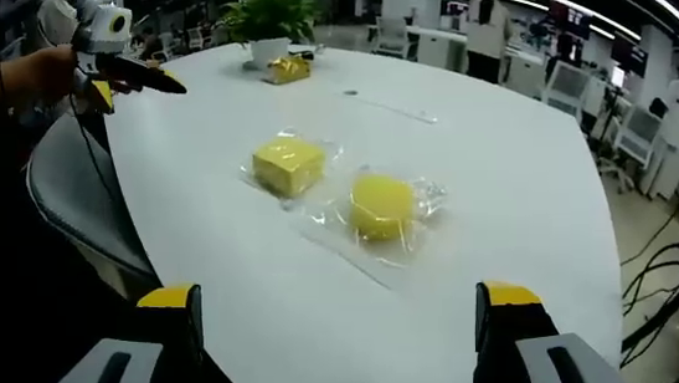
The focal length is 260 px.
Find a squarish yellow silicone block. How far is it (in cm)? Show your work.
Location: (289, 163)
Edge pixels: (253, 167), (323, 167)
Apparent span = 323 - 253 = 70 px
Actual span ≈ 10.0 cm
Distance from the camera = focal length × actual span / apparent span = 260 × 10.0 / 70 = 37.1 cm
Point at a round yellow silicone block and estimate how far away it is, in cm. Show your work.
Location: (382, 200)
Edge pixels: (352, 205), (413, 209)
Apparent span = √((413 - 352)² + (209 - 205)²) = 61 px
Actual span ≈ 6.9 cm
Distance from the camera = focal length × actual span / apparent span = 260 × 6.9 / 61 = 29.4 cm
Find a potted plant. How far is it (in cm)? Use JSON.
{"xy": [273, 20], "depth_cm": 80.7}
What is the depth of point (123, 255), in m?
0.223
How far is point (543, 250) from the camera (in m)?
0.259
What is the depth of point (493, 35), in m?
1.965
